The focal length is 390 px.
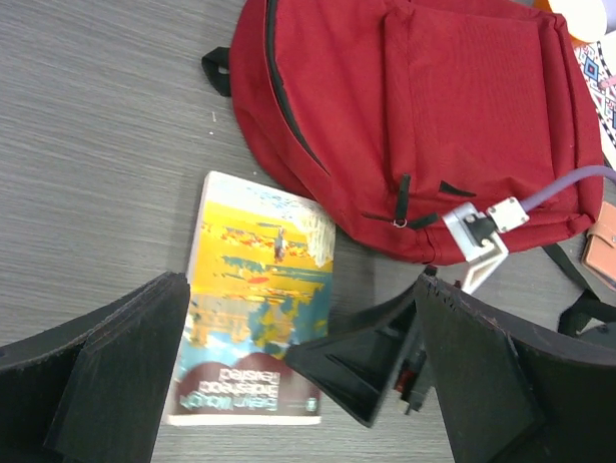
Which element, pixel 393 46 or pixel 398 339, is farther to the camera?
pixel 393 46

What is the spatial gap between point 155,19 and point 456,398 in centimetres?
41.5

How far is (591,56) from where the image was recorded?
620 mm

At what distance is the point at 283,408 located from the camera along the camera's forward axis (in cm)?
31.8

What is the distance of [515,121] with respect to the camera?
0.434 m

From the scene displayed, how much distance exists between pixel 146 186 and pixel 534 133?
0.410 m

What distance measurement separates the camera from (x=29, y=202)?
0.310 meters

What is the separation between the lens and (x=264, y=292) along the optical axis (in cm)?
32.7

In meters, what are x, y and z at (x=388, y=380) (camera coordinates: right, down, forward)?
(0.052, 0.096, 0.251)

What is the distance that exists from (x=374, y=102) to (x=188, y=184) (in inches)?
8.01

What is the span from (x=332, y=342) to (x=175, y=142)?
0.746 ft

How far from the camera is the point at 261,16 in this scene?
0.362m

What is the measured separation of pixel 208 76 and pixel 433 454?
431mm

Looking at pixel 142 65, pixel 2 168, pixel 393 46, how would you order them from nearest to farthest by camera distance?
pixel 2 168
pixel 142 65
pixel 393 46

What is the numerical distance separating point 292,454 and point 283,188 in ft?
0.790

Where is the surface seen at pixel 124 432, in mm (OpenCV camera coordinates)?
(-46, 50, 98)

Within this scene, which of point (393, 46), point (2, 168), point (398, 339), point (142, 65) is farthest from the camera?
point (393, 46)

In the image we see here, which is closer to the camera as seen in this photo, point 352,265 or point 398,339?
point 398,339

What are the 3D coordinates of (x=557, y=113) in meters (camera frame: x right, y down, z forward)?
(0.280, -0.132, 0.436)

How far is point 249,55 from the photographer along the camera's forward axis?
363 millimetres

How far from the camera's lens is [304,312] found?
0.341 metres

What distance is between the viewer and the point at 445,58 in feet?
1.436

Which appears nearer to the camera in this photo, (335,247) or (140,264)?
(140,264)
